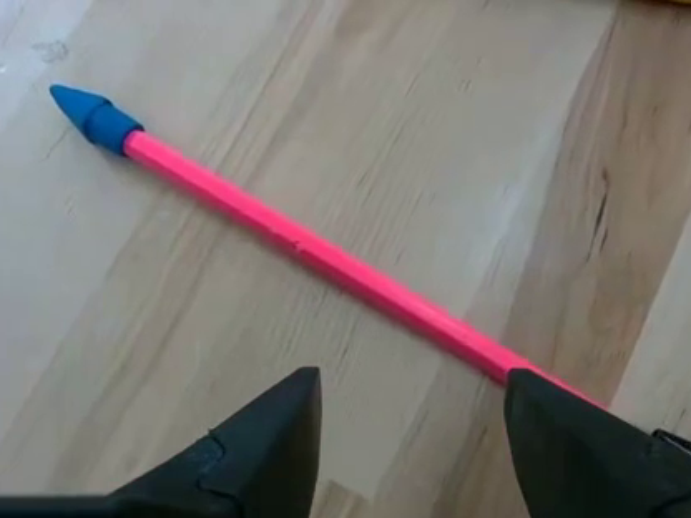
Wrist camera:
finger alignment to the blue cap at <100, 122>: 0.08 meters left, then 0.05 meters up
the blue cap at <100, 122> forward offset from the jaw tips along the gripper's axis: 0.05 meters
